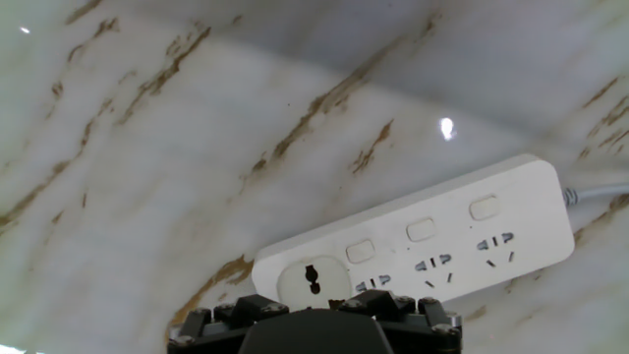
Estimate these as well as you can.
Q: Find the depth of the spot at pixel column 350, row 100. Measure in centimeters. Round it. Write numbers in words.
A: thirty centimetres
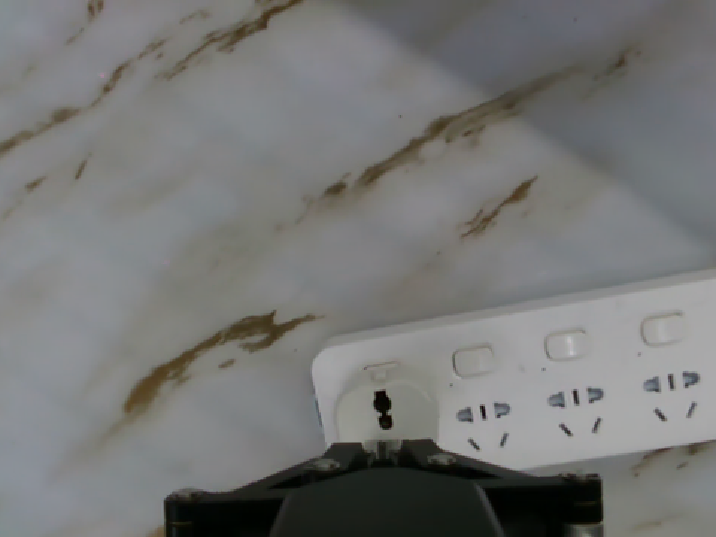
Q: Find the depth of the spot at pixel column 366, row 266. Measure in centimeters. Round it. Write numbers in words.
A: thirty-three centimetres
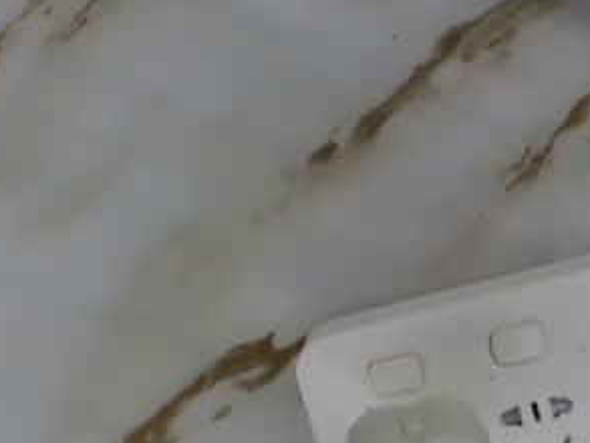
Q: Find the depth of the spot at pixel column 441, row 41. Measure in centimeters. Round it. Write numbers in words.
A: thirty-one centimetres
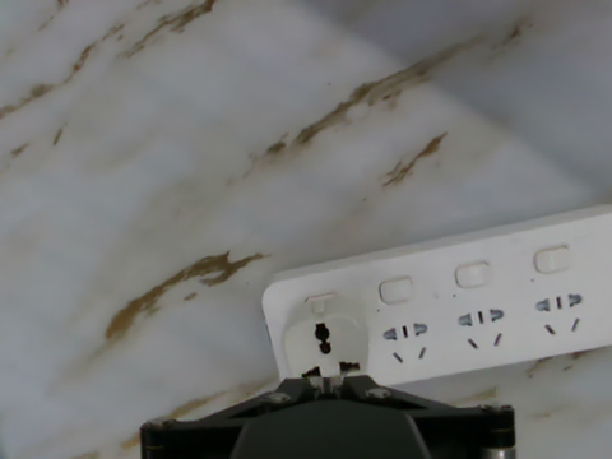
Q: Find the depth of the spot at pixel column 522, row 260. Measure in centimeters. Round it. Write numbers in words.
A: thirty centimetres
